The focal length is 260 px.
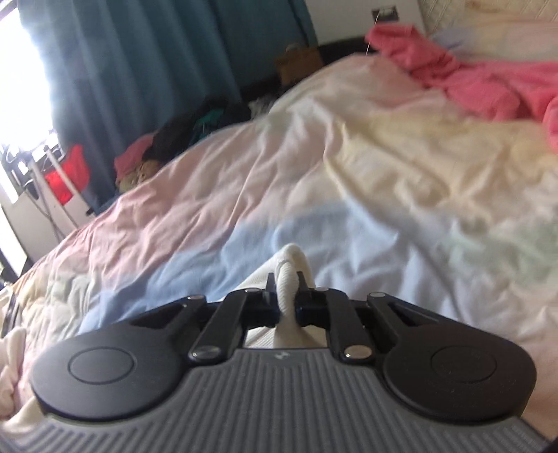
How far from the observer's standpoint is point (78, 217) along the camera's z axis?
3.208 ft

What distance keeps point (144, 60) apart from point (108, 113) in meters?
0.385

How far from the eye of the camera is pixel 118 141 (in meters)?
1.301

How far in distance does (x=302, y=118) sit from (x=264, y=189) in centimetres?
19.1

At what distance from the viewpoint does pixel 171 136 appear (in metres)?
1.093

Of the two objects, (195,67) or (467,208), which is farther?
(195,67)

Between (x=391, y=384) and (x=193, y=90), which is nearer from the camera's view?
(x=391, y=384)

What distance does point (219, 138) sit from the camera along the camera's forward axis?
49.4 cm

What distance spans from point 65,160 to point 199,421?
55.41 inches

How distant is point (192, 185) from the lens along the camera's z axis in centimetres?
42.9

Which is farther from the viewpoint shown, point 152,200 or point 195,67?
point 195,67

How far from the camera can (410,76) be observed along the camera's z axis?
1.613 feet

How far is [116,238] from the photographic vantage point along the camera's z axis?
0.382 metres

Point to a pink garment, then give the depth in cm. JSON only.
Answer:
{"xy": [481, 84], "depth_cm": 32.7}

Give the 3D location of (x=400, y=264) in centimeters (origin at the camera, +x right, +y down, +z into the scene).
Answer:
(10.1, 4.1, 20.6)

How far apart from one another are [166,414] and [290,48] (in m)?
1.824

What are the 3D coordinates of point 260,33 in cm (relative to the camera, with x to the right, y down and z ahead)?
(-14.6, -115.8, 133.6)

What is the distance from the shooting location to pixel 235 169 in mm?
428
